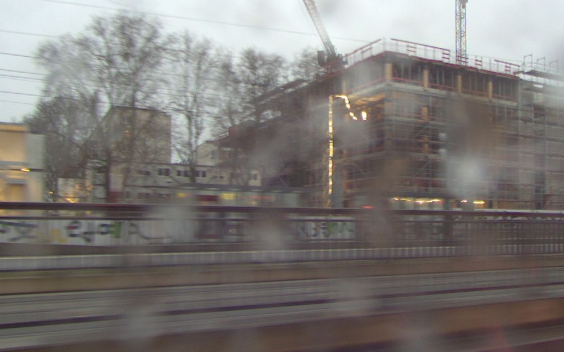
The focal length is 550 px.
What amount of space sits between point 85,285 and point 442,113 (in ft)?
36.7

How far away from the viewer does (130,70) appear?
11578mm

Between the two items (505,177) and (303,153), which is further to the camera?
(505,177)

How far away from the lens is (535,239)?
6.94 metres

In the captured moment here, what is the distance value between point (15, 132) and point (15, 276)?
3763 cm

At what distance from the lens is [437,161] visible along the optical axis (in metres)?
64.0

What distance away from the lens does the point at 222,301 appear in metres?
10.8

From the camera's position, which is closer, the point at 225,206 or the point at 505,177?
the point at 225,206

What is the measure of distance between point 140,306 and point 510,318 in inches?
253

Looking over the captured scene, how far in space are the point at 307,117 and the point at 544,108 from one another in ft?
138

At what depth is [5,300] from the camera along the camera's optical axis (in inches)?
352

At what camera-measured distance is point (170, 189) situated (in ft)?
230

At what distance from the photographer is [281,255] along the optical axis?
11656mm

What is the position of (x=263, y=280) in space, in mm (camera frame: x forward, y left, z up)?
(11301, 382, -2064)

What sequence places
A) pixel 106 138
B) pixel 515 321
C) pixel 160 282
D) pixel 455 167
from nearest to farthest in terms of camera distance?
pixel 515 321 → pixel 160 282 → pixel 106 138 → pixel 455 167

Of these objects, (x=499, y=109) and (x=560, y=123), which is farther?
(x=560, y=123)

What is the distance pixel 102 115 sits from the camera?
2202 inches

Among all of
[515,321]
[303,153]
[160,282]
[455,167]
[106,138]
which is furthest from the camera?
[455,167]

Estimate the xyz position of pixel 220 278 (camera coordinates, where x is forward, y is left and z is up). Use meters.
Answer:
(10.92, 1.23, -1.96)

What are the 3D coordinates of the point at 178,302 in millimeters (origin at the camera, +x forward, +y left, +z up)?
(10354, 1964, -2306)

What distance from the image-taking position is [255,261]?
13.3 m

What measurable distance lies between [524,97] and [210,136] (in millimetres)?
45091

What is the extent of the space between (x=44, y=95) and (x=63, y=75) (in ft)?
19.1
